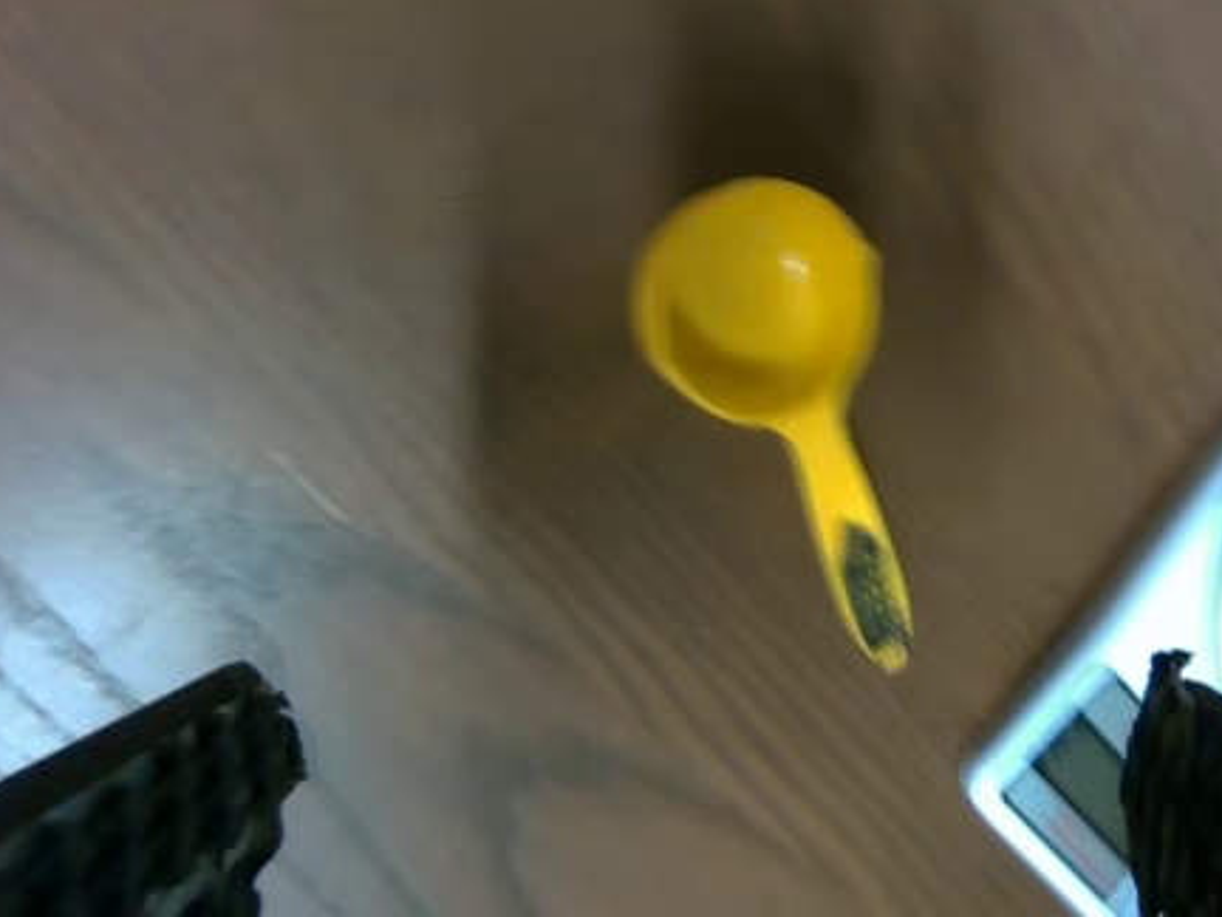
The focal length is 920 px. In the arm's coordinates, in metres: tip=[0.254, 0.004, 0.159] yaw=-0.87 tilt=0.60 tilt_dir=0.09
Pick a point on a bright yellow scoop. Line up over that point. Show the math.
Bright yellow scoop: at (756, 275)
Spot straight below the gripper: (488, 544)
Gap right in the picture ≈ 0.070 m
Gap up in the picture ≈ 0.076 m
Picture right, in the arm's axes = (cos(yaw), sin(yaw)) = (cos(-0.87), sin(-0.87)) = (0.645, -0.764)
Picture up, in the arm's axes = (-sin(yaw), cos(yaw)) = (0.764, 0.645)
Move = gap right · picture right + gap up · picture up = 0.070 · (0.645, -0.764) + 0.076 · (0.764, 0.645) = (0.103, -0.004) m
Target = tip + move = (0.254, 0.004) + (0.103, -0.004) = (0.357, 0.000) m
Distance to move = √(0.103² + (-0.004)²) = 0.103 m
Lined up already (within 0.02 m)? 0.103 ≥ 0.02, so no
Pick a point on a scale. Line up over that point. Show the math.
Scale: at (1214, 595)
Spot straight below the gripper: (488, 544)
Gap right in the picture ≈ 0.234 m
Gap up in the picture ≈ -0.022 m
Picture right, in the arm's axes = (cos(yaw), sin(yaw)) = (cos(-0.87), sin(-0.87)) = (0.645, -0.764)
Picture up, in the arm's axes = (-sin(yaw), cos(yaw)) = (0.764, 0.645)
Move = gap right · picture right + gap up · picture up = 0.234 · (0.645, -0.764) + (-0.022) · (0.764, 0.645) = (0.134, -0.193) m
Target = tip + move = (0.254, 0.004) + (0.134, -0.193) = (0.388, -0.189) m
Distance to move = √(0.134² + (-0.193)²) = 0.235 m
Lined up already (within 0.02 m)? 0.235 ≥ 0.02, so no
